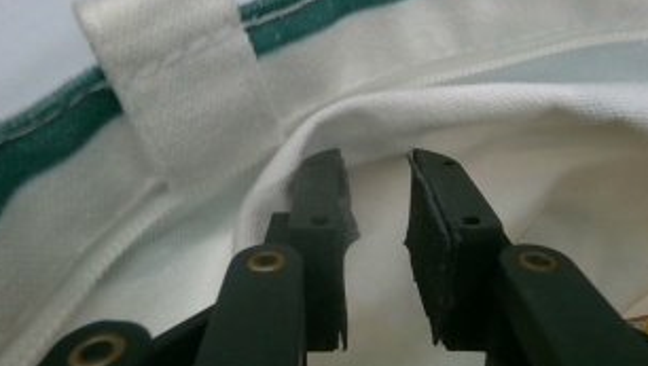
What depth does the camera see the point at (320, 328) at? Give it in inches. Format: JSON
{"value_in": 3}
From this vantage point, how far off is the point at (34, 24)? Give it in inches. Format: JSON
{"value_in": 7}
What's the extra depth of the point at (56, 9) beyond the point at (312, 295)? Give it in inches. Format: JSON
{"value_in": 4}
